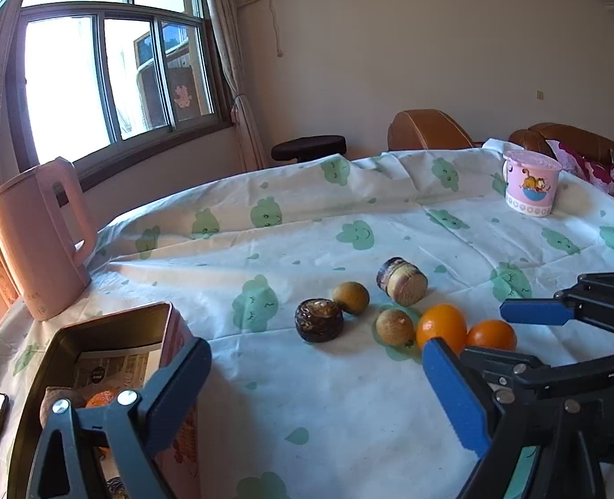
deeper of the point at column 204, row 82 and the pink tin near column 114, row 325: the point at column 204, row 82
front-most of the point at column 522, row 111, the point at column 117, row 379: the point at column 117, row 379
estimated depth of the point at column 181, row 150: 154 centimetres
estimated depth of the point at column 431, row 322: 15 centimetres
